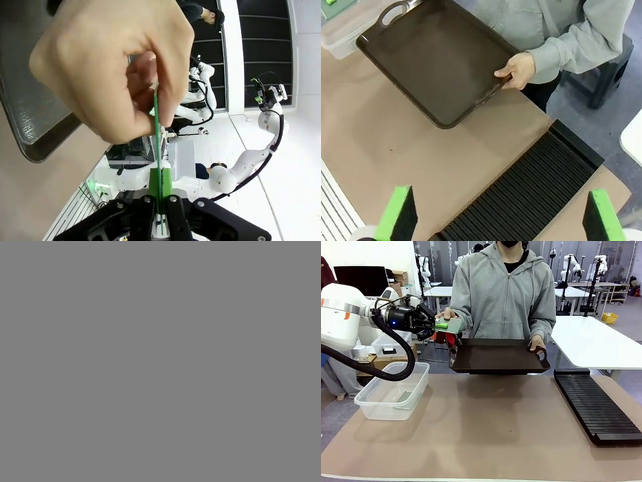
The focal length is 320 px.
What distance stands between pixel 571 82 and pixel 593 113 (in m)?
0.245

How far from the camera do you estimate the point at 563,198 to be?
80.8cm

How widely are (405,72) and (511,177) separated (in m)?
0.393

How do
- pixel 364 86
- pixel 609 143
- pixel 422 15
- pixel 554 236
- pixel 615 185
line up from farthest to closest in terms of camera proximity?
pixel 609 143, pixel 364 86, pixel 422 15, pixel 615 185, pixel 554 236

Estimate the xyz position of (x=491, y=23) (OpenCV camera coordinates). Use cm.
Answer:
(2.9, -29.6, 94.7)

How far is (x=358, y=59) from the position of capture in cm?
104.5

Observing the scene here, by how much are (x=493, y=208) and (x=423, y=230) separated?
19.3 cm

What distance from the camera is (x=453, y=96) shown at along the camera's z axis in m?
0.799

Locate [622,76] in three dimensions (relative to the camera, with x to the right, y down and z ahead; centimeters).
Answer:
(98.0, -30.0, 206.9)

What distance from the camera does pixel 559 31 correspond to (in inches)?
34.15

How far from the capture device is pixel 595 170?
0.831 meters

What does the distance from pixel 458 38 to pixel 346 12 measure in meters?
0.541

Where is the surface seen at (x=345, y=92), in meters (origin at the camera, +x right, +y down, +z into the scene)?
(-0.449, -0.088, 0.986)

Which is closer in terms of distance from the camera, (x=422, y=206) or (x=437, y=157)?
(x=422, y=206)

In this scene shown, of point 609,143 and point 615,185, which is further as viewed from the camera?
point 609,143

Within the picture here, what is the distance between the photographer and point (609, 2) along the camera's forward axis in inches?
27.10

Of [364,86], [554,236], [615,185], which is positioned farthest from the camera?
[364,86]

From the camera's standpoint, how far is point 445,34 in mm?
881

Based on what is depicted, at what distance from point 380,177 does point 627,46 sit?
4.711ft

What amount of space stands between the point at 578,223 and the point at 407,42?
677 mm

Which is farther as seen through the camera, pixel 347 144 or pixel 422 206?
pixel 347 144

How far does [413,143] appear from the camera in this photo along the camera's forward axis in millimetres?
905

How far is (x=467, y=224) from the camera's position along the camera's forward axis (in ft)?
2.578
